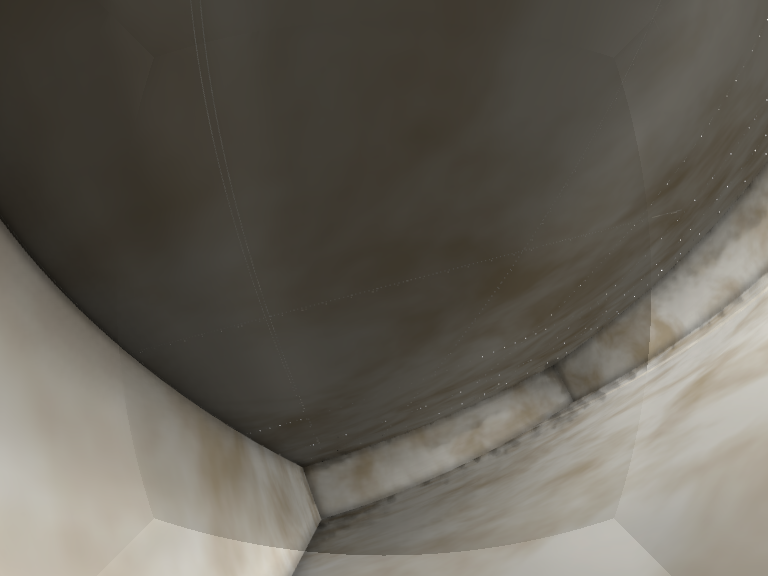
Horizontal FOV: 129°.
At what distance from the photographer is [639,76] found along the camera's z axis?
0.133 metres

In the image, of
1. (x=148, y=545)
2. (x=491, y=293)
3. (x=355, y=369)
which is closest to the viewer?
(x=148, y=545)

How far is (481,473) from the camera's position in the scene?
2.453ft

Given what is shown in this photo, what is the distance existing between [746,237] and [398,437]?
142.9 centimetres

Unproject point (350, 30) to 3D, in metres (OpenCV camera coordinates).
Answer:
(-0.010, -0.080, 0.085)

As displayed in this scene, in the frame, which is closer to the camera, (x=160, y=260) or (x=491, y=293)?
(x=160, y=260)

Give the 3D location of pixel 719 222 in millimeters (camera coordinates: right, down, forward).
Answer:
(1001, -195, 650)

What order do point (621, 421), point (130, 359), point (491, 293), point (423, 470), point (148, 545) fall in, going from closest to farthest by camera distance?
point (148, 545) < point (130, 359) < point (491, 293) < point (621, 421) < point (423, 470)

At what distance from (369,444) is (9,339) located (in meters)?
1.253

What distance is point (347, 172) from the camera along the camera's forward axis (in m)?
0.136

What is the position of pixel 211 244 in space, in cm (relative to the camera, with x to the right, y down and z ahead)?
(-7.7, -1.9, 13.8)

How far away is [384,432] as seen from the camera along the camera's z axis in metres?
0.991

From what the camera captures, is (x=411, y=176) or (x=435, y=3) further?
(x=411, y=176)

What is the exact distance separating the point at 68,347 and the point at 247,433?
37.8 cm

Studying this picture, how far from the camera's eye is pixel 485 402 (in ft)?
4.625

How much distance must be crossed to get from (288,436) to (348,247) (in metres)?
0.486

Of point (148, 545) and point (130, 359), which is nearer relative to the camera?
point (148, 545)

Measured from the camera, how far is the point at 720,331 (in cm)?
46.3

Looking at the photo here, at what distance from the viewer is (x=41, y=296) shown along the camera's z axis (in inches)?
3.75

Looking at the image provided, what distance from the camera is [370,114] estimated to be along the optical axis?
0.116 m

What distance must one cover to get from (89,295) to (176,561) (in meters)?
0.156

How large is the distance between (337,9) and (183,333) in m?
0.188

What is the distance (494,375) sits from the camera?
839 millimetres
